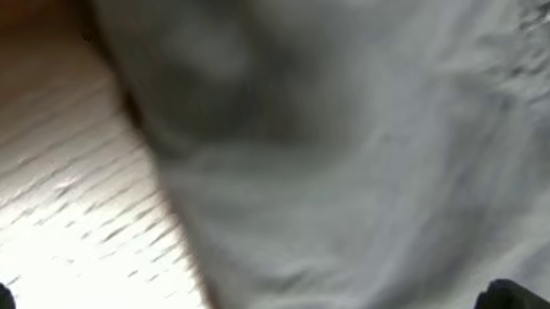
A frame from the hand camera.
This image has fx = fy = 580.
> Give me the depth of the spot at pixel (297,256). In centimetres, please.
I'd estimate 15.0 centimetres.
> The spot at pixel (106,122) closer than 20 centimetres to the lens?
Yes.
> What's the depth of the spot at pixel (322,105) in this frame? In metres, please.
The camera is 0.140 metres from the spot at pixel (322,105).
